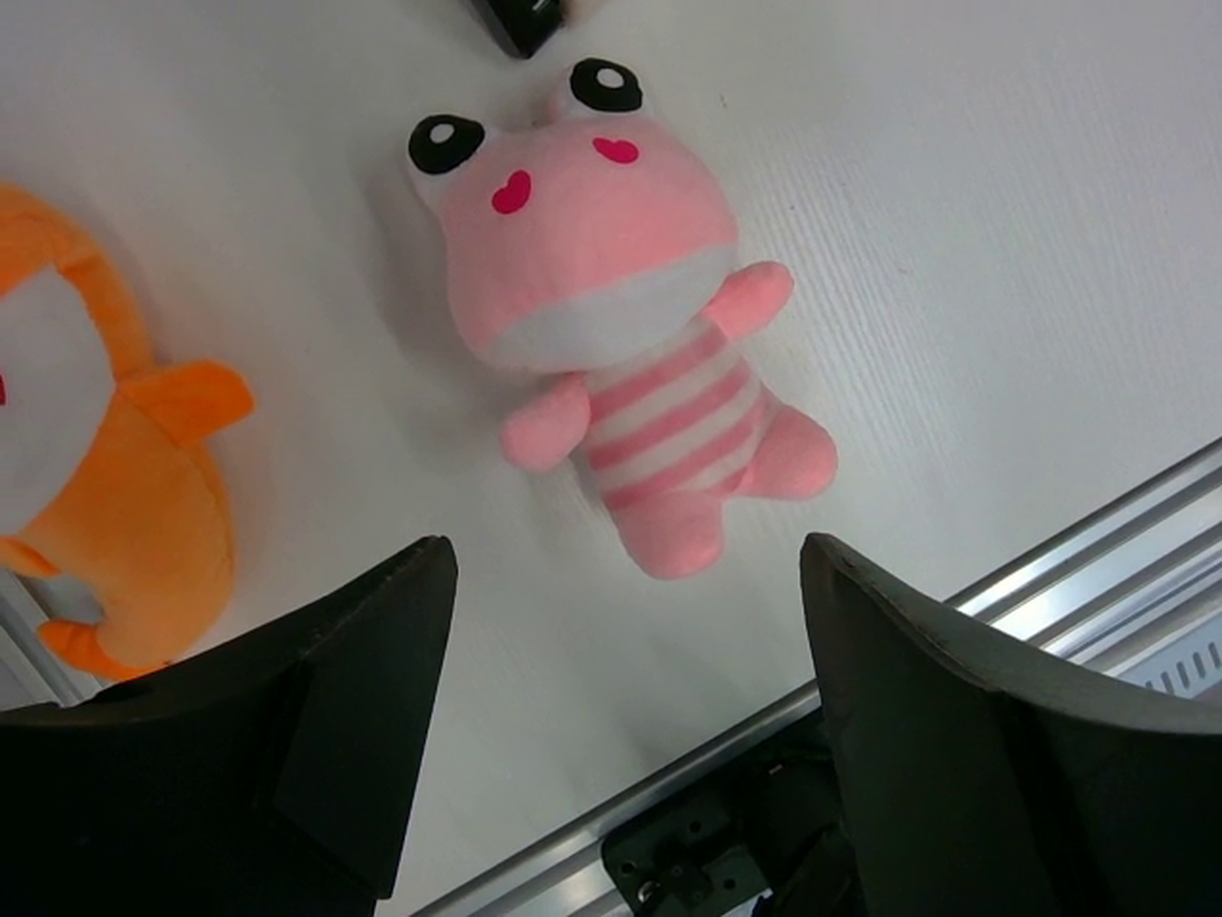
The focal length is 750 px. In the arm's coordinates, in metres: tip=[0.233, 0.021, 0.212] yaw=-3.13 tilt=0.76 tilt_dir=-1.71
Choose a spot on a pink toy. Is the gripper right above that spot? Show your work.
Pink toy: at (592, 234)
Spot straight below the gripper: (569, 449)
Error right in the picture ~ 0.004 m
Error up in the picture ~ 0.081 m
Picture right, in the arm's axes = (cos(yaw), sin(yaw)) = (cos(-3.13), sin(-3.13)) = (-1.000, -0.012)
Picture up, in the arm's axes = (-sin(yaw), cos(yaw)) = (0.012, -1.000)
Move = error right * picture right + error up * picture up = 0.004 * (-1.000, -0.012) + 0.081 * (0.012, -1.000) = (-0.003, -0.081) m
New position = tip + move = (0.233, 0.021) + (-0.003, -0.081) = (0.230, -0.060) m
Distance to move = sqrt((-0.003)**2 + (-0.081)**2) = 0.081 m
Lined up (within 0.02 m)? 0.081 >= 0.02, so no
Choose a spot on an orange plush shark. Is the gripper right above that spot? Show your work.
Orange plush shark: at (111, 491)
Spot straight below the gripper: (569, 449)
Error right in the picture ~ -0.161 m
Error up in the picture ~ -0.004 m
Picture right, in the arm's axes = (cos(yaw), sin(yaw)) = (cos(-3.13), sin(-3.13)) = (-1.000, -0.012)
Picture up, in the arm's axes = (-sin(yaw), cos(yaw)) = (0.012, -1.000)
Move = error right * picture right + error up * picture up = -0.161 * (-1.000, -0.012) + (-0.004) * (0.012, -1.000) = (0.161, 0.006) m
New position = tip + move = (0.233, 0.021) + (0.161, 0.006) = (0.394, 0.027) m
Distance to move = sqrt(0.161**2 + 0.006**2) = 0.161 m
Lined up (within 0.02 m)? 0.161 >= 0.02, so no
